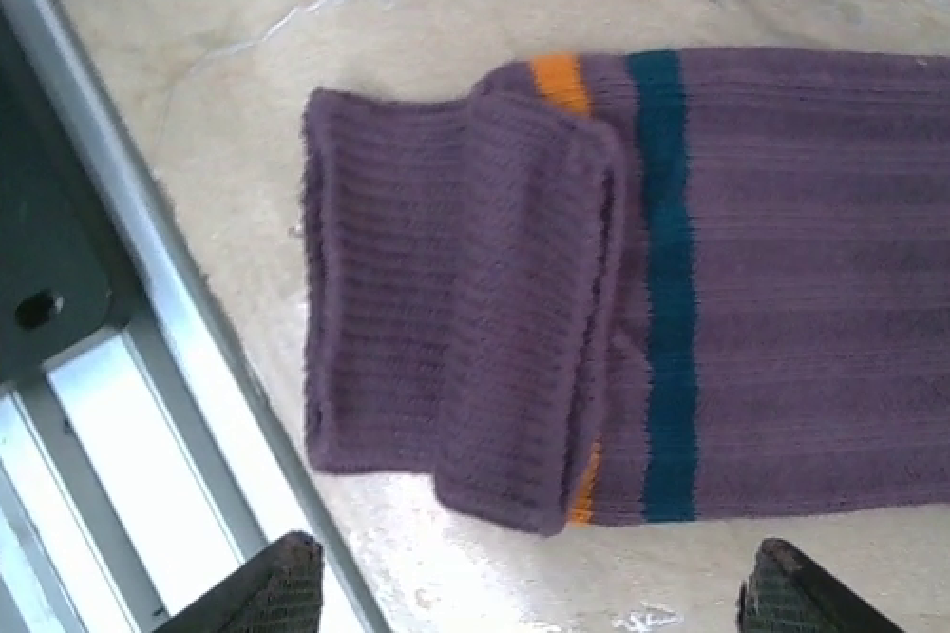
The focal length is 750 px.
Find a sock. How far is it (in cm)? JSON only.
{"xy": [667, 286], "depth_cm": 14.4}
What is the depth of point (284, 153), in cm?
16.0
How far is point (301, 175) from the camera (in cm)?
16.0
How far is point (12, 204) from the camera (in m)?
0.156
